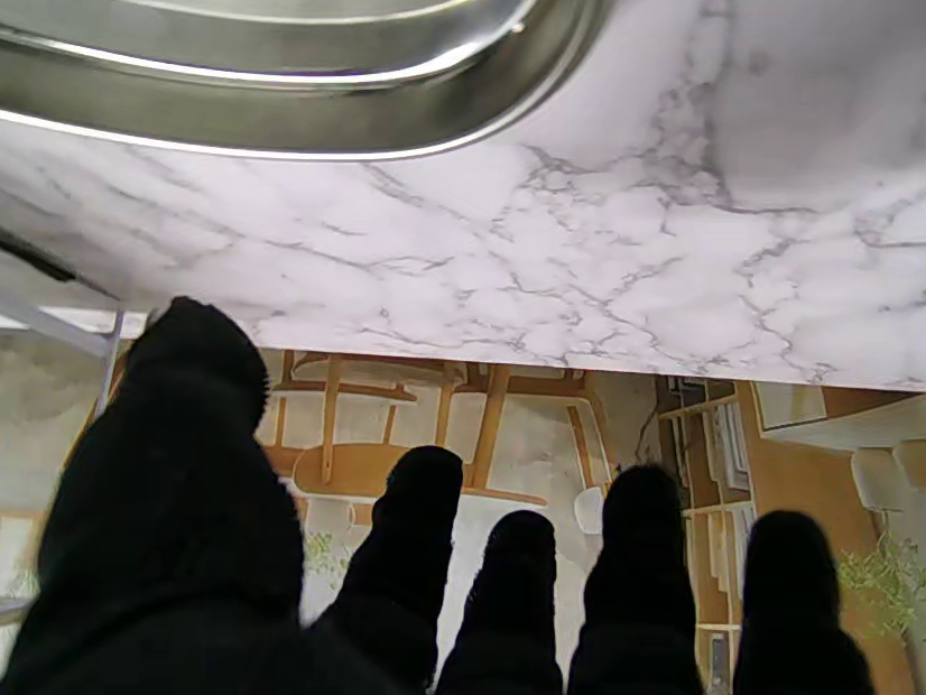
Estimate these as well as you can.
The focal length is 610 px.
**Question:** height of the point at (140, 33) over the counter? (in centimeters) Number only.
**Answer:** 0

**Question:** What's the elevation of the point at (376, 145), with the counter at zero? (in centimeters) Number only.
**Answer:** 2

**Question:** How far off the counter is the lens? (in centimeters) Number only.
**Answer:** 10

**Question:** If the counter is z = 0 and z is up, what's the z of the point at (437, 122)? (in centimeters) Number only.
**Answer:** 2

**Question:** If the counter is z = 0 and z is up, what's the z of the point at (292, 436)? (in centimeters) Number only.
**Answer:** 5

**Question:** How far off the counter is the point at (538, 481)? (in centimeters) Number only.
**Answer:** 7

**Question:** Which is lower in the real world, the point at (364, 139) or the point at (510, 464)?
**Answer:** point at (364, 139)

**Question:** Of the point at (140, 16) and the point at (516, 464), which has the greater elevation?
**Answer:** point at (516, 464)

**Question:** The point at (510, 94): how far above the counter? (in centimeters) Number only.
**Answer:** 2

